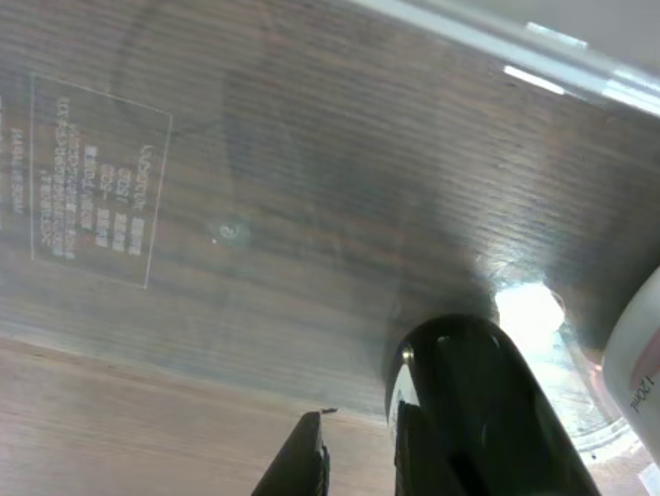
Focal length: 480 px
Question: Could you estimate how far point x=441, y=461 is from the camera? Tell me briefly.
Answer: The estimated depth of point x=441, y=461 from the camera is 6.9 cm.

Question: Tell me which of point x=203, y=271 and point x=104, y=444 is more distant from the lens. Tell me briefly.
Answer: Between point x=203, y=271 and point x=104, y=444, the one lying at greater depth is point x=104, y=444.

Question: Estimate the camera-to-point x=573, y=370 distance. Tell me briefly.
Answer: Point x=573, y=370 has a depth from the camera of 14.8 cm.

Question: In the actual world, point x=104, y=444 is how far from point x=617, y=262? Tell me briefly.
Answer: The straight-line distance between point x=104, y=444 and point x=617, y=262 is 17.4 cm.

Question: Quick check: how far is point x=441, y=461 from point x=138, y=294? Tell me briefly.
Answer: Point x=138, y=294 lies at a distance from point x=441, y=461 of about 9.7 cm.

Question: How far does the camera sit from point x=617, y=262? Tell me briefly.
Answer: From the lens, point x=617, y=262 is about 12.8 cm away.

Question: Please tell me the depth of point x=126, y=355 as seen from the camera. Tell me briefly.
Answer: Point x=126, y=355 sits 14.6 cm from the camera.

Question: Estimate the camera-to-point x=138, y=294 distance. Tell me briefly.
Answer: Point x=138, y=294 appears at a camera distance of 13.4 cm.

